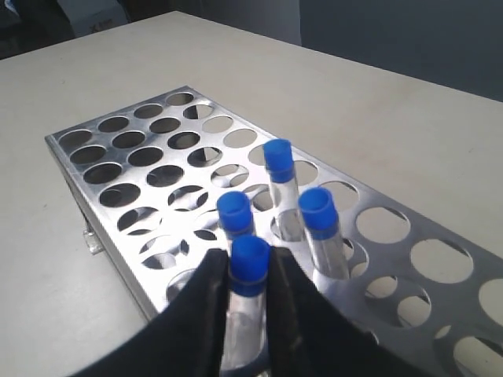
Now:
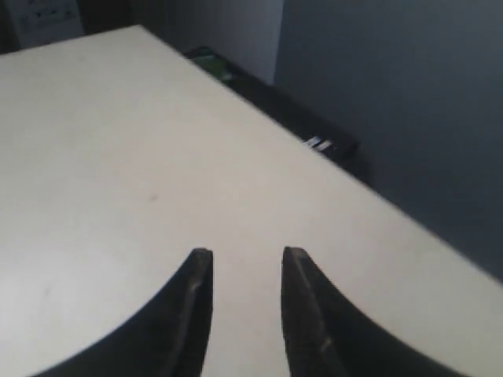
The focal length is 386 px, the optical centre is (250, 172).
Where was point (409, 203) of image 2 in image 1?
hidden
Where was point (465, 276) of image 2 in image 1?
[451, 99]
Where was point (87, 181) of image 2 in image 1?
[140, 91]
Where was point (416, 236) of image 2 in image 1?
[408, 84]
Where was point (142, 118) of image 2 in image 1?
[180, 55]
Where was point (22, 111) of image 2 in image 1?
[91, 65]
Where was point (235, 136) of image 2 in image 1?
[254, 54]
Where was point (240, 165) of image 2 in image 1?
[258, 68]
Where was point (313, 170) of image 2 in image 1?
[319, 62]
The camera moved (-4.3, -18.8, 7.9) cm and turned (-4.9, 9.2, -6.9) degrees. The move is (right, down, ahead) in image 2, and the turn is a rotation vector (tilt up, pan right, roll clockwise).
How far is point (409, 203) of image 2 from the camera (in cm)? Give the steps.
Match in image 1: hidden, so can't triangulate
Estimated depth ≈ 78.8 cm
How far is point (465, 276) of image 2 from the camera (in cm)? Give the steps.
Match in image 1: (451, 99)
Lens distortion: small
Corrected for the turn = (451, 99) rotated by (4.9, -9.2, 6.9) degrees = (389, 90)
Shift in y = 90 - 276 = -186 px
Pixels from centre = 90 - 172 = -82 px
Depth = (focal length * move down - pixels from centre * move ahead) / shift = (386 * (-18.8) - (-82) * 7.9) / (-186) = (-7256.8 - (-647.8)) / (-186) = -6609 / (-186) = 35.5 cm
